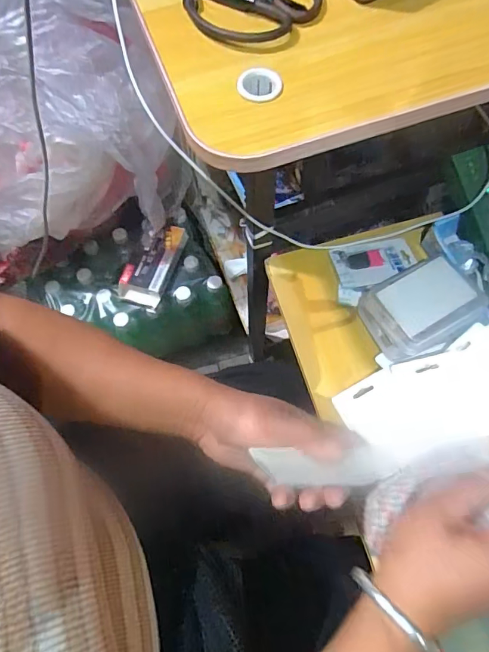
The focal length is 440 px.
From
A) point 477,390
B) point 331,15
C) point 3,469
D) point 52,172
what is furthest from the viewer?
point 52,172

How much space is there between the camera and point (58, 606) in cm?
17.4

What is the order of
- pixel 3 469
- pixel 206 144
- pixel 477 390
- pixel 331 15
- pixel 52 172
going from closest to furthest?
pixel 3 469
pixel 206 144
pixel 331 15
pixel 477 390
pixel 52 172

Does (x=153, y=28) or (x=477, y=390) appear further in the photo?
(x=477, y=390)

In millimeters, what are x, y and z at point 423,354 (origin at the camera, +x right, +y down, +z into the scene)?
(192, 31, 478)

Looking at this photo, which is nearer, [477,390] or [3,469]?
[3,469]

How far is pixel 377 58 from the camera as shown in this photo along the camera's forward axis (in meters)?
0.310

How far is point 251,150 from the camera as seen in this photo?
0.915 ft

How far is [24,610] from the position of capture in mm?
163

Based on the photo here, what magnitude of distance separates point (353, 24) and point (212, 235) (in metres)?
0.653

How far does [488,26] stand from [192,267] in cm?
63.9

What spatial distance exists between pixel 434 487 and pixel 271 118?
0.872 feet

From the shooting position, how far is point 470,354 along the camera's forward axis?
1.554 ft

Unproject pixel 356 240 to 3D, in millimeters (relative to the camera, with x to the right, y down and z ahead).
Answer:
(142, -108, 564)

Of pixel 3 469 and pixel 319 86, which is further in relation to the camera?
pixel 319 86

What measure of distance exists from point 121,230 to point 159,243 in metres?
0.103

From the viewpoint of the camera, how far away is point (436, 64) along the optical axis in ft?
1.000

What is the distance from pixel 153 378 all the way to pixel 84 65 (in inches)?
20.95

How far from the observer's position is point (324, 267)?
22.01 inches

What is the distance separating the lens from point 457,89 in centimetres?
29.5

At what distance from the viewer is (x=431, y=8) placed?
326 mm

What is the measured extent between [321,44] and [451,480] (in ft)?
1.026

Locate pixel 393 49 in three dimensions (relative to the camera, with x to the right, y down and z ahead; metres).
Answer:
(0.104, -0.193, 0.310)
